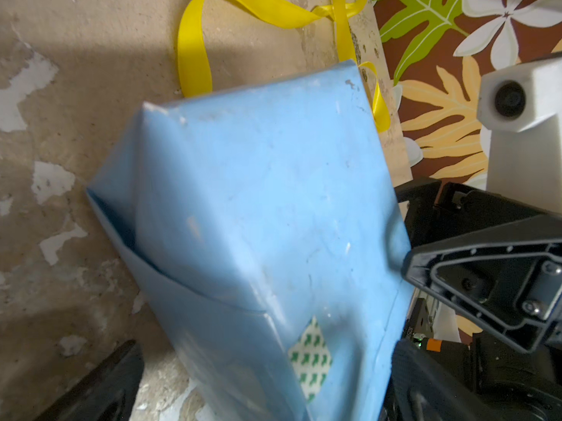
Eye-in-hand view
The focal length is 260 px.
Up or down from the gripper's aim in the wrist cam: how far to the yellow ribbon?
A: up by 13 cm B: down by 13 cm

A

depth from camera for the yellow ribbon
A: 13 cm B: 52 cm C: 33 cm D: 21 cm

D

